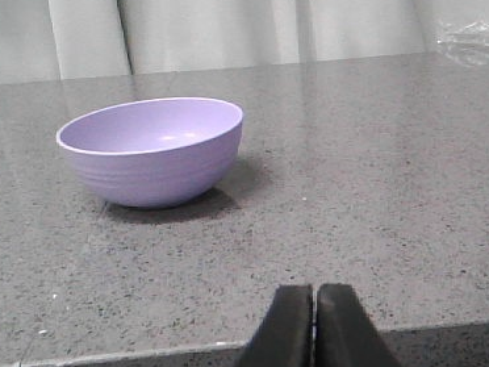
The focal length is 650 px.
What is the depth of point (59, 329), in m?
0.344
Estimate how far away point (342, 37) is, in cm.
93.0
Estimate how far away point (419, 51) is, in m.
0.935
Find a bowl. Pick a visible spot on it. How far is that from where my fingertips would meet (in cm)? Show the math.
Where the fingertips would meet: at (315, 334), depth: about 12.0 cm
Bowl: at (154, 151), depth: about 42.1 cm
Forward = object depth - fingertip depth = 42.1 - 12.0 = 30.1 cm
Right of the fingertips: about -10.4 cm
Down from the fingertips: about -4.2 cm
Total distance = sqrt(forward^2 + right^2 + down^2) = sqrt(30.1^2 + (-10.4)^2 + (-4.2)^2) = 32.1 cm
